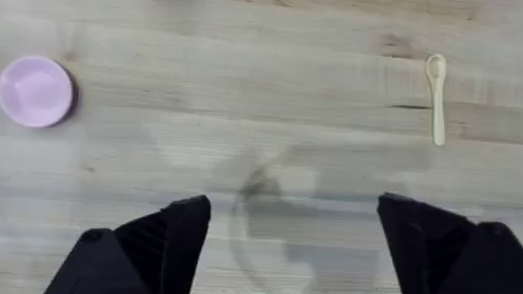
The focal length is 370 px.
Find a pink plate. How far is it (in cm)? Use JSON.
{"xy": [35, 86], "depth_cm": 41.6}
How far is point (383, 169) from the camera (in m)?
0.454
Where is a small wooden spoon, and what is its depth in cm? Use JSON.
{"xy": [436, 62], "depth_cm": 45.3}
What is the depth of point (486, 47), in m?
0.458
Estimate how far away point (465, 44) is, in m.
0.456
